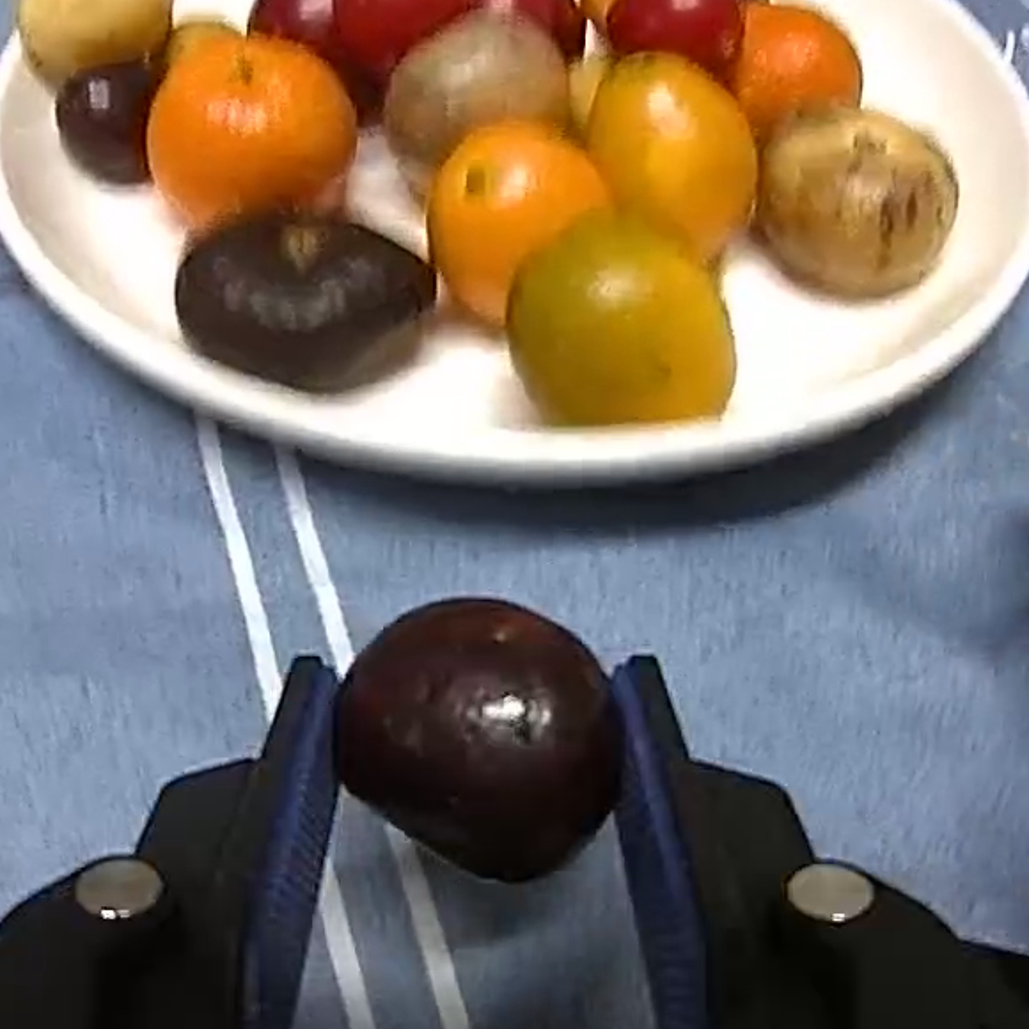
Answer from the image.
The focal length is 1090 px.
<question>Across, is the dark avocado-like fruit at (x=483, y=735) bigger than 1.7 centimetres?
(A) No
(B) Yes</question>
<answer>(B) Yes</answer>
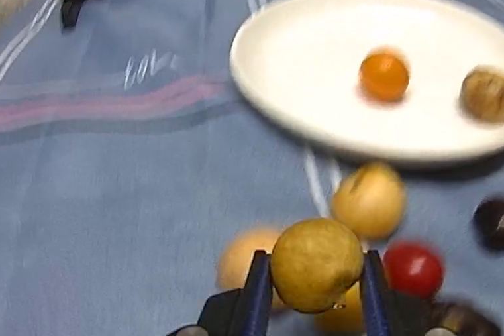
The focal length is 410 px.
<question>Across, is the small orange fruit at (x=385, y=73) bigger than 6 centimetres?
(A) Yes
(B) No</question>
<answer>(B) No</answer>
